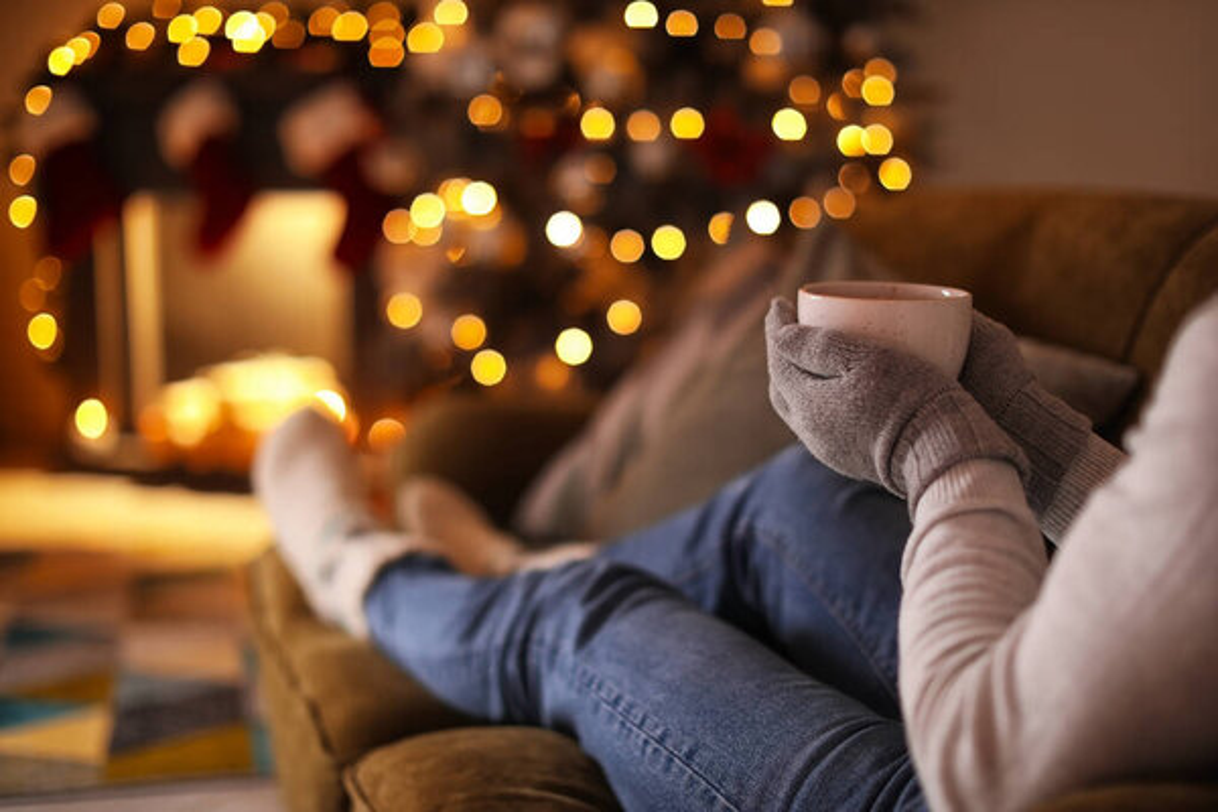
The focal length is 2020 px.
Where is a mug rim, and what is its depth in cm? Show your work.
Pixel: (875, 285)
Edge pixels: (800, 289), (971, 295)
Span in the image = √((971 − 800)² + (295 − 289)²) = 171 px
Actual span ≈ 10.2 cm
Depth = focal length × actual span ÷ span in the image = 2020 × 10.2 ÷ 171 = 120.5 cm
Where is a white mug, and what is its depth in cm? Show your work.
Pixel: (896, 317)
Edge pixels: (798, 297), (971, 331)
Span in the image = √((971 − 798)² + (331 − 297)²) = 176 px
Actual span ≈ 10.1 cm
Depth = focal length × actual span ÷ span in the image = 2020 × 10.1 ÷ 176 = 115.9 cm
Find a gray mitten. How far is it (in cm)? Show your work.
Pixel: (875, 409)
Edge pixels: (768, 354), (1022, 471)
Span in the image = √((1022 − 768)² + (471 − 354)²) = 280 px
Actual span ≈ 15.7 cm
Depth = focal length × actual span ÷ span in the image = 2020 × 15.7 ÷ 280 = 113.3 cm
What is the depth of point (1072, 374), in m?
1.534
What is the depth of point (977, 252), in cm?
177.8
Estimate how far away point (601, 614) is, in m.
1.414
